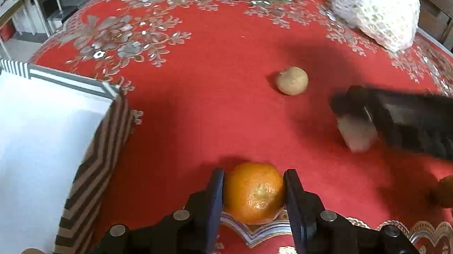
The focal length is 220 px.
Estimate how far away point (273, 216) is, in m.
0.105
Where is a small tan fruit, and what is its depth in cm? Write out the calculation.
Location: (291, 82)
Edge pixels: (278, 88), (307, 74)
Apparent size = sqrt((307 - 278)^2 + (88 - 74)^2) = 32 px
True size: about 2.6 cm
Distance = focal length * true size / apparent size = 220 * 2.6 / 32 = 17.9 cm
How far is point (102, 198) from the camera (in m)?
0.104
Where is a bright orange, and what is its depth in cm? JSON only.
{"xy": [255, 190], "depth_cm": 10.1}
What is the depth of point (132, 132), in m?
0.136
